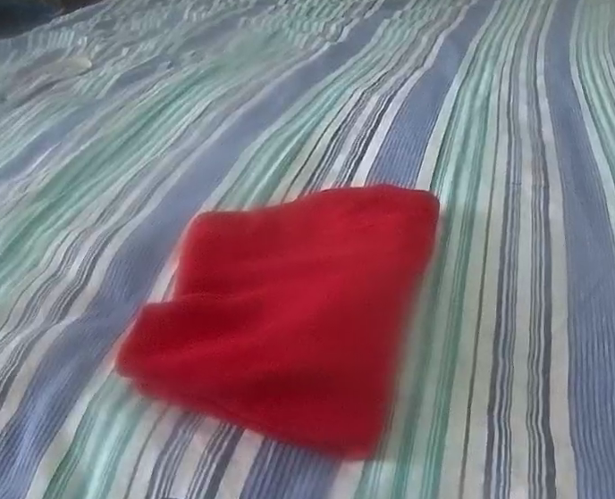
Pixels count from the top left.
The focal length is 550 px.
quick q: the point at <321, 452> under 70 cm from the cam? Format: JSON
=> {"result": true}
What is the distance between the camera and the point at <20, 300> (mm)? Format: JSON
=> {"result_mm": 449}
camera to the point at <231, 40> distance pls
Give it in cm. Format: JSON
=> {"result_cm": 100.6}
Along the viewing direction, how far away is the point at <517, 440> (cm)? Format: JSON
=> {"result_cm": 30.4}
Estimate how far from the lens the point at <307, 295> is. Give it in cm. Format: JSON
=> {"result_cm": 41.9}
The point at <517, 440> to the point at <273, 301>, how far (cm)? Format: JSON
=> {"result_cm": 20.4}
